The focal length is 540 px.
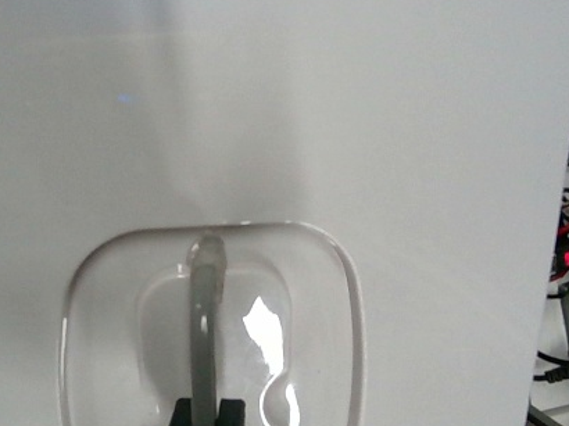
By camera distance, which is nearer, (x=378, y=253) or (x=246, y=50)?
(x=246, y=50)

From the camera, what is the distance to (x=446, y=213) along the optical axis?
0.201 m

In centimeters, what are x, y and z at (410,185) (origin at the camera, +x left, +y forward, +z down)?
(-4.4, 19.6, -1.0)

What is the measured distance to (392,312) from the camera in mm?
204

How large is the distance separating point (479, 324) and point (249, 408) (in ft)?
0.313

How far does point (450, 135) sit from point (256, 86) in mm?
70

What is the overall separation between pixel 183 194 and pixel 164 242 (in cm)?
1.9

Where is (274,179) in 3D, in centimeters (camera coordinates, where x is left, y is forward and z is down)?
(0.4, 18.5, -1.1)

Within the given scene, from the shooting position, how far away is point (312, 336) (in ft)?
0.656

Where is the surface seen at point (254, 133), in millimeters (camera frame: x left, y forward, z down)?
(10, 180, -26)

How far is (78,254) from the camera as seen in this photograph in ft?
0.587

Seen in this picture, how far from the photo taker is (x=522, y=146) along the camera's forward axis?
0.199 meters

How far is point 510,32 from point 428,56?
0.092 feet

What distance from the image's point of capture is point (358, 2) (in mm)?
178

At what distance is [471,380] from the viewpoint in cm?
21.8

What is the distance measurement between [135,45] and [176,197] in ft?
0.164

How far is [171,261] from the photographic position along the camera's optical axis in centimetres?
18.9

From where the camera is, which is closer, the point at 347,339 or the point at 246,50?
the point at 246,50

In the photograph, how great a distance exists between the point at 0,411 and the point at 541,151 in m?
0.216

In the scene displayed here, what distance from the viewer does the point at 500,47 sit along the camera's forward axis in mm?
189

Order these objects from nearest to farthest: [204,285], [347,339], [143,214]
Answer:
1. [204,285]
2. [143,214]
3. [347,339]

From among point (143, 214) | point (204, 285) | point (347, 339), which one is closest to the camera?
point (204, 285)

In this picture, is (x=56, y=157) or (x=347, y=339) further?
(x=347, y=339)
